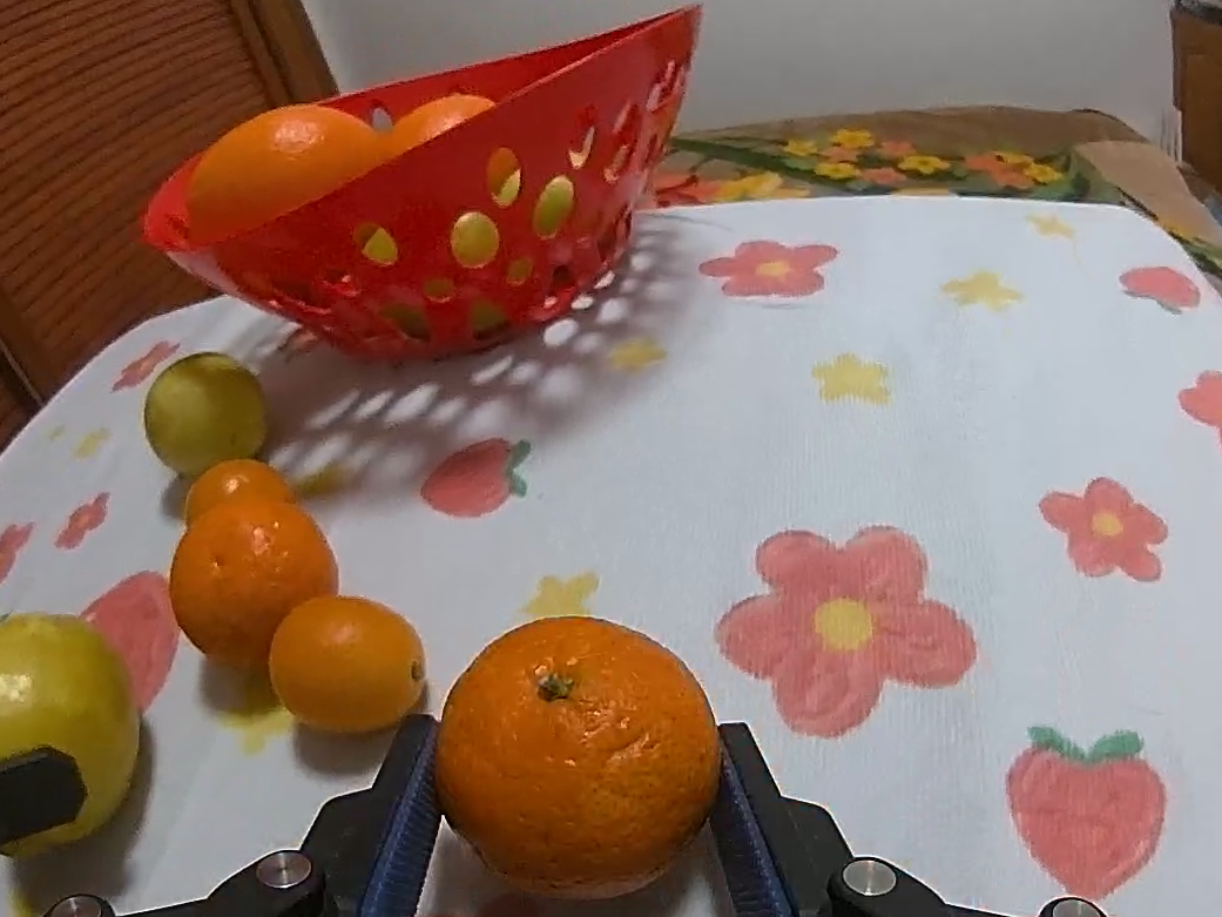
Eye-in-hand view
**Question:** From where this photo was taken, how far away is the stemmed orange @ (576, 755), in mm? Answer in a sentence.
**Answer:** From the lens, the stemmed orange @ (576, 755) is about 95 mm away.

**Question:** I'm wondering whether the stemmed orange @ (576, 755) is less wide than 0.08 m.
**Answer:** Yes

